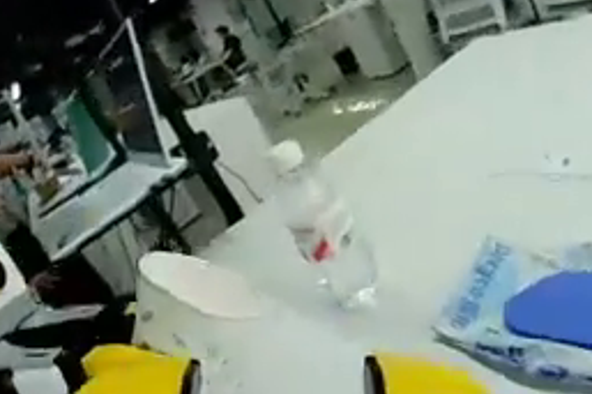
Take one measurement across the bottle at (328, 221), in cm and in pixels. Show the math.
Physical size ≈ 5.5 cm
Edge pixels: (296, 240), (348, 210)
Size in the image = √((348 - 296)² + (240 - 210)²) = 60 px
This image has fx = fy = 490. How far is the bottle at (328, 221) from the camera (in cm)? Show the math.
Distance from the camera = focal length · physical size / size in the image = 490 · 5.5 / 60 = 44.9 cm
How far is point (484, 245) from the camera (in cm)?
39.1
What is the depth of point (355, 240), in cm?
45.3
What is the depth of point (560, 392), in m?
0.249
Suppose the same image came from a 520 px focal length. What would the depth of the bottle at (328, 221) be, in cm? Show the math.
Distance from the camera = focal length · physical size / size in the image = 520 · 5.5 / 60 = 47.7 cm
